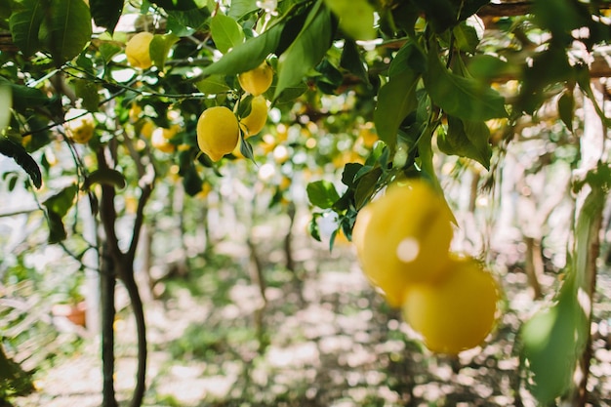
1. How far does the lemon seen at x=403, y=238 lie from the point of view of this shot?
0.330m
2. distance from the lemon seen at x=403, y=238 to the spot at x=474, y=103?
0.118m
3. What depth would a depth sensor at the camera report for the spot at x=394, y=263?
0.329m
